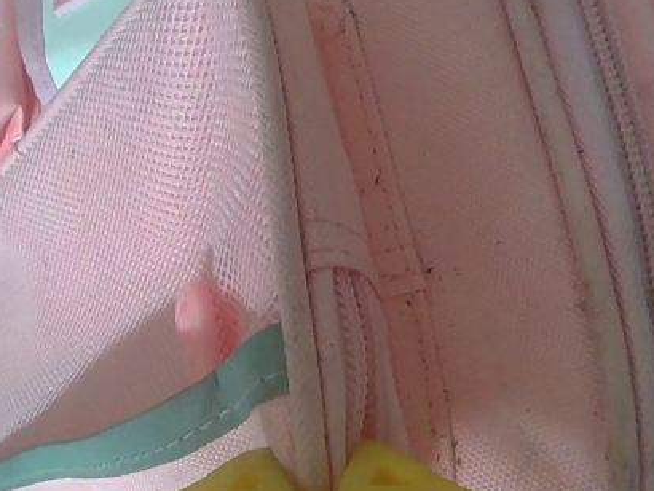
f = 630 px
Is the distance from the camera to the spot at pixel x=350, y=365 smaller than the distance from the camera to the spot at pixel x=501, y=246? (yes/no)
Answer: yes
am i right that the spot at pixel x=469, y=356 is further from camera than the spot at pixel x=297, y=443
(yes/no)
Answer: yes
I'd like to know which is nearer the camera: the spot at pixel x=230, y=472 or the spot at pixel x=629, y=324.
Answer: spot at pixel x=230, y=472
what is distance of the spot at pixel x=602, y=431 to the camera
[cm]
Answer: 10.6
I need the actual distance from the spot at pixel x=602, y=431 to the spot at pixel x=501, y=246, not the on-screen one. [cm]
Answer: 3.5
